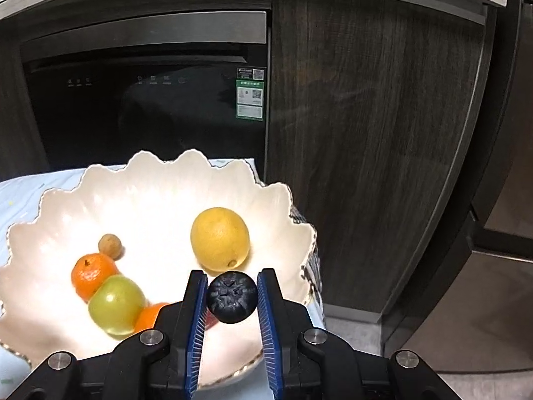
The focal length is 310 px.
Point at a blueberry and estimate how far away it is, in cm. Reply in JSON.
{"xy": [231, 297], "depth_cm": 11.5}
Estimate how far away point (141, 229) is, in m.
0.331
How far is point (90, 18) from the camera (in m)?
0.450
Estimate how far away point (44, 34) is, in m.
0.494
